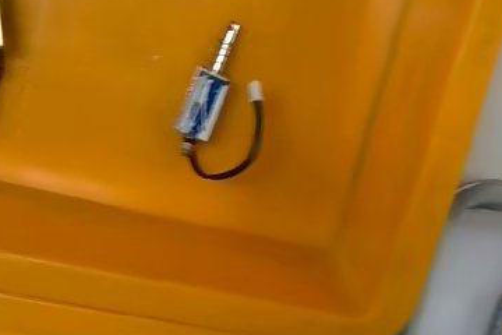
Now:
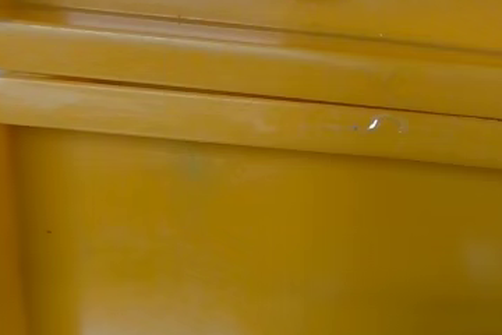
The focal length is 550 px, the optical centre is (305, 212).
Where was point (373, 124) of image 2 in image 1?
out of view
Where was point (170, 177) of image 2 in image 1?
out of view
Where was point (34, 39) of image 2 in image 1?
out of view
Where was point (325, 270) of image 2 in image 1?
out of view
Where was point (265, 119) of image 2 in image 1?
out of view
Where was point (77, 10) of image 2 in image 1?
out of view
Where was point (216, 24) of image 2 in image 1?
out of view
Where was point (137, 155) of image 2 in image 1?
out of view
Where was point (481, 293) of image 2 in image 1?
out of view
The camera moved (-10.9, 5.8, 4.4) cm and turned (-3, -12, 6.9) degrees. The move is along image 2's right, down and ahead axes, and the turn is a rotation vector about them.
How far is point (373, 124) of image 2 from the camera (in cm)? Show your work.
Match in image 1: out of view, so can't triangulate
Depth ≈ 17.1 cm
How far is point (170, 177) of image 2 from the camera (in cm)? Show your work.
Match in image 1: out of view, so can't triangulate
Depth ≈ 24.2 cm
